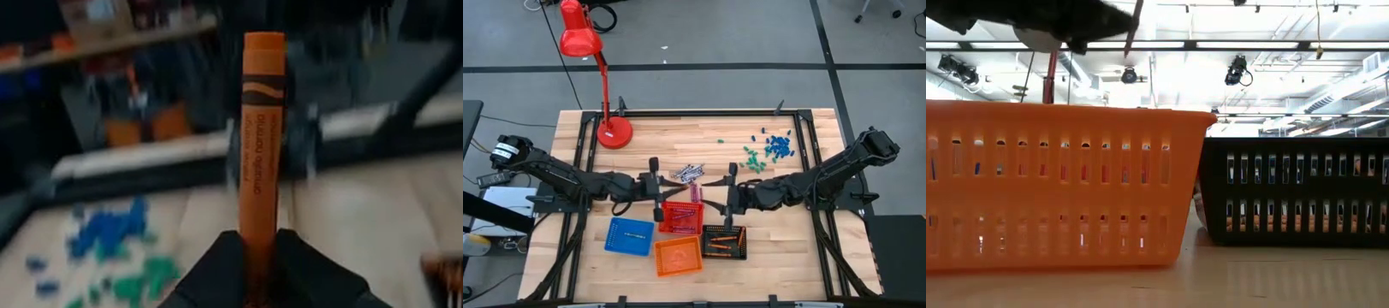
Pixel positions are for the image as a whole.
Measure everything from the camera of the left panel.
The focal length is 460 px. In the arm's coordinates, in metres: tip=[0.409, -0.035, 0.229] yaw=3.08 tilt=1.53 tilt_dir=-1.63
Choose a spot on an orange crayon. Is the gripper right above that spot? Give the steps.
Orange crayon: at (258, 185)
Spot straight below the gripper: (265, 254)
Error right in the picture ≈ 0.002 m
Error up in the picture ≈ -0.002 m
Picture right, in the arm's axes = (cos(yaw), sin(yaw)) = (cos(3.08), sin(3.08)) = (-0.998, 0.062)
Picture up, in the arm's axes = (-sin(yaw), cos(yaw)) = (-0.062, -0.998)
Move = error right × picture right + error up × picture up = 0.002 × (-0.998, 0.062) + (-0.002) × (-0.062, -0.998) = (-0.002, 0.002) m
Goal = tip + move = (0.409, -0.035) + (-0.002, 0.002) = (0.407, -0.033) m
Distance to move = √((-0.002)² + 0.002²) = 0.003 m
Lined up (within 0.02 m)? 0.003 < 0.02, so yes
